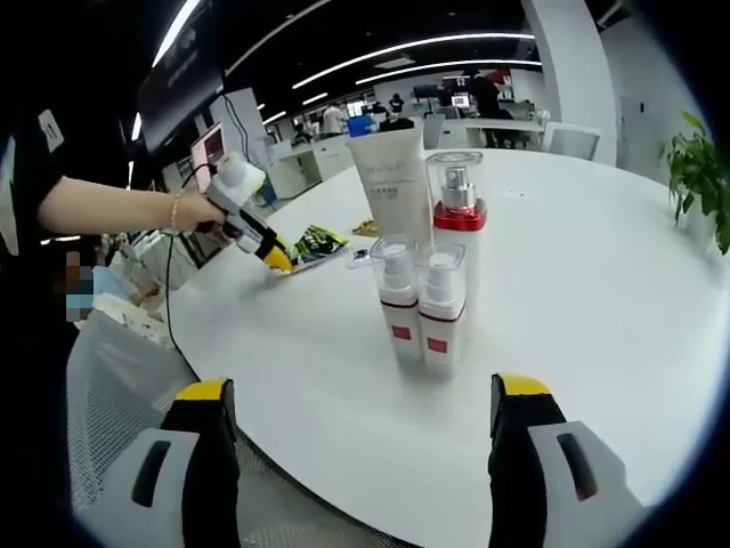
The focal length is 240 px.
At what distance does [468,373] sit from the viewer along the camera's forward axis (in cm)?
18.8

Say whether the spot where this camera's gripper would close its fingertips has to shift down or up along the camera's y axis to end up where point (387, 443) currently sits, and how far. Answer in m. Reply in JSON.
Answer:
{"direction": "down", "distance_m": 0.080}

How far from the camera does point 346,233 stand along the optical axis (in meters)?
0.47

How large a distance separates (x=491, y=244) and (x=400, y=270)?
0.808 ft

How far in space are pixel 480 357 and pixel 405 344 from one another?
0.08m

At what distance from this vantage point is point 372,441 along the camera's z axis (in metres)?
0.16

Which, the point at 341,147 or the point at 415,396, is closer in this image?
the point at 415,396

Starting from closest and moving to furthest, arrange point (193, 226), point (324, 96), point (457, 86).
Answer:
1. point (193, 226)
2. point (457, 86)
3. point (324, 96)

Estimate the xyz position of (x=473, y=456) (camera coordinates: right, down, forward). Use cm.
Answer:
(8.4, 13.7, 12.8)

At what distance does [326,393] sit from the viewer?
211 mm

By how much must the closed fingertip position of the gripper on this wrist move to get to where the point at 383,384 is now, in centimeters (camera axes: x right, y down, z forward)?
(0.9, 4.6, 7.8)

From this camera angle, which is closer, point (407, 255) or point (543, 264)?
point (407, 255)

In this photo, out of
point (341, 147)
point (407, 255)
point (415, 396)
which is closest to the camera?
point (407, 255)

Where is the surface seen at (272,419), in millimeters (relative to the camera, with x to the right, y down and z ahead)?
(-89, 144, 195)

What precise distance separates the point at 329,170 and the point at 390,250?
3026 millimetres

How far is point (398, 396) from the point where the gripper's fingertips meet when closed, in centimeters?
8.5

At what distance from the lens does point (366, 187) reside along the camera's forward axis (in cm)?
18.5

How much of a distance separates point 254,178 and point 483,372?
0.37 metres

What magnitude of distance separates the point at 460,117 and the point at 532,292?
4053 mm

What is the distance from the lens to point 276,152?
3264 mm

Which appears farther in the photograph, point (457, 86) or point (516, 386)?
point (457, 86)

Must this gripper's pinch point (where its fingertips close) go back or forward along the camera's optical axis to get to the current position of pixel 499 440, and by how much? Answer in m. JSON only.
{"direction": "back", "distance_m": 0.065}

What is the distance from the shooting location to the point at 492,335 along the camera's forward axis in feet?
0.69

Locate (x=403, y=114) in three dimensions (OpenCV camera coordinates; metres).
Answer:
(0.932, -3.580, 4.516)

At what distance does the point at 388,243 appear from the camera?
162 millimetres

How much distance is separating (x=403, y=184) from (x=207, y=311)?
0.41 meters

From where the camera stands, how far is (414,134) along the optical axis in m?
0.14
